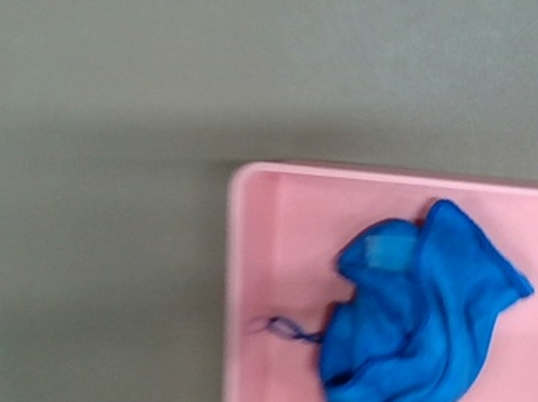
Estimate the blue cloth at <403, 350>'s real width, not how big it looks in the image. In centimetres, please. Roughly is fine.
Approximately 15 centimetres
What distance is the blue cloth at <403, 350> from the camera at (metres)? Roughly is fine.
Approximately 0.40 metres
